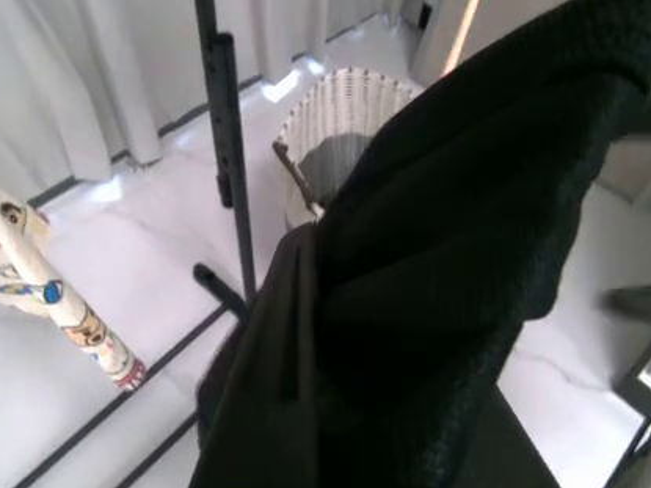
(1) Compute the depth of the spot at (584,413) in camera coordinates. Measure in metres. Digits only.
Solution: 1.109
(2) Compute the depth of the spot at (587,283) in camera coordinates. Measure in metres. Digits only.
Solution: 1.302
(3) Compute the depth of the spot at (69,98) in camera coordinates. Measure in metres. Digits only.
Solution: 1.150
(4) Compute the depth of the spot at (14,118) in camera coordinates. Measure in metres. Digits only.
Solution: 1.136
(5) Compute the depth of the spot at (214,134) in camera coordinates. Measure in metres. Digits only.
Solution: 0.689
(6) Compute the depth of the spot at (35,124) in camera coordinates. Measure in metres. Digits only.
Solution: 1.176
